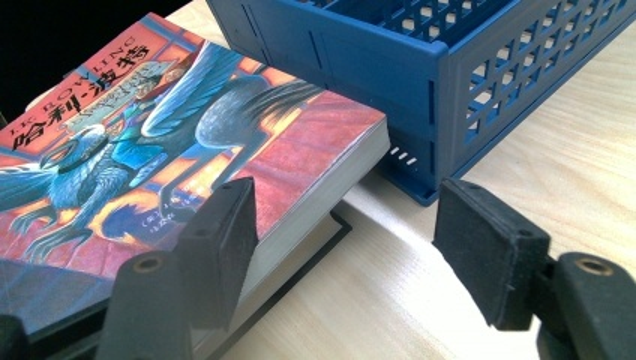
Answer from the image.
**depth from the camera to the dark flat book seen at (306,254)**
Looks like 186 millimeters.

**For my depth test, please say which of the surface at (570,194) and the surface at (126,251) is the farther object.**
The surface at (570,194) sits farther back.

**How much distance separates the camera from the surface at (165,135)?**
Estimated at 175 millimeters.

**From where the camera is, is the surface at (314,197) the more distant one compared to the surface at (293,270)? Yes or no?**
No

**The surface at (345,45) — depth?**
Estimated at 160 millimeters.

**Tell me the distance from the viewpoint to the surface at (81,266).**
Somewhere near 136 millimeters.

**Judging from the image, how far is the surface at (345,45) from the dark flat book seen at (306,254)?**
Best guess: 113 millimeters.

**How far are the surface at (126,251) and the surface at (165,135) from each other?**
approx 67 millimeters

